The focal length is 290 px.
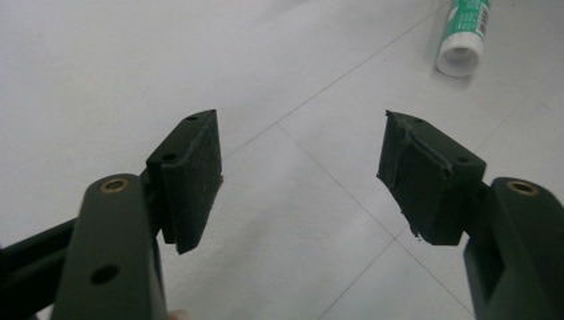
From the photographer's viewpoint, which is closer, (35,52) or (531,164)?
(531,164)

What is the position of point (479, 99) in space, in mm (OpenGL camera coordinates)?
(131, 40, -190)

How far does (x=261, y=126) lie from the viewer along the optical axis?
0.177m

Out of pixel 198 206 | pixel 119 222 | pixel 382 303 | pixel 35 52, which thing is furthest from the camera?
pixel 35 52

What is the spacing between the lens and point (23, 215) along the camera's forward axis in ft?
0.481

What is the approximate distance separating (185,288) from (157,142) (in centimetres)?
8.4

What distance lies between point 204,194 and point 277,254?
6.3cm

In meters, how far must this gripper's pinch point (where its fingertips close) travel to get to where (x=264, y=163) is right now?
0.059

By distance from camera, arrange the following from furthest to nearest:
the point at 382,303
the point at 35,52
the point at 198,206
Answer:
1. the point at 35,52
2. the point at 382,303
3. the point at 198,206

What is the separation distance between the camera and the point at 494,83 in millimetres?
197

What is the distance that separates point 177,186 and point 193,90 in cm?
12.5

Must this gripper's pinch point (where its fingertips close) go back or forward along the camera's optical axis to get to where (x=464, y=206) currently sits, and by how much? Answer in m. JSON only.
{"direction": "back", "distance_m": 0.028}

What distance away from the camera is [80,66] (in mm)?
195

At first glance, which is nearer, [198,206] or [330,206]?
[198,206]

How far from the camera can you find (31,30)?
210 mm

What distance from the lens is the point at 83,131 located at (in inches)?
6.72

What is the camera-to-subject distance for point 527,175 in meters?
0.165

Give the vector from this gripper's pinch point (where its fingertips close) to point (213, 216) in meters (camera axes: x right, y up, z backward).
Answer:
(-0.040, -0.034, -0.042)

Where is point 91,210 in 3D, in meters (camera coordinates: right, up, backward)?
(-0.046, -0.012, -0.069)

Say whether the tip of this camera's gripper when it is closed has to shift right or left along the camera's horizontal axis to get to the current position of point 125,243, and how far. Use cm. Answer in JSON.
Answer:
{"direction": "left", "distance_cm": 3.8}

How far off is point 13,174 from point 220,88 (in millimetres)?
124

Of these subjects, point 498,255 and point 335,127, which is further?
point 335,127

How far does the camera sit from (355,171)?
6.46 inches

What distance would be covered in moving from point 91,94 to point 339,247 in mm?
178

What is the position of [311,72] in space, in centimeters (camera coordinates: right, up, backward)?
(2.0, 6.0, -19.8)

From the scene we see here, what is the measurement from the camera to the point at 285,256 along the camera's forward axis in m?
0.141

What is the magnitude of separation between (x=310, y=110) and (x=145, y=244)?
0.140 metres
